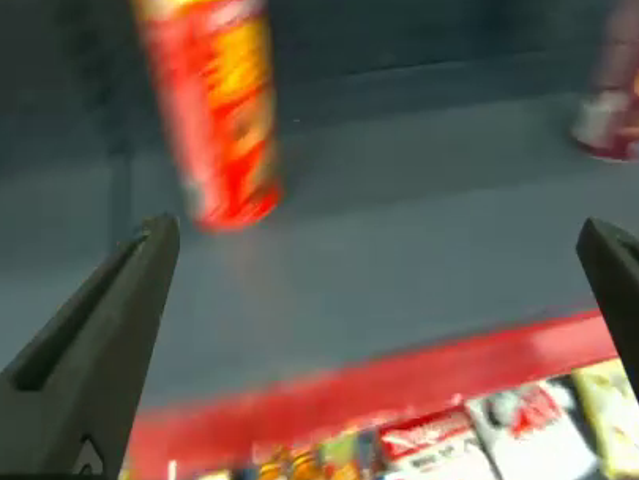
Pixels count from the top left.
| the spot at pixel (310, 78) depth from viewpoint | 50.4cm |
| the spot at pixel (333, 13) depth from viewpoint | 47.5cm |
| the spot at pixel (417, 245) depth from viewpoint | 37.8cm |
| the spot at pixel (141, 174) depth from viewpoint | 47.0cm |
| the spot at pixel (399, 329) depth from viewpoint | 31.4cm |
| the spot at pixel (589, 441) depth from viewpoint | 67.2cm |
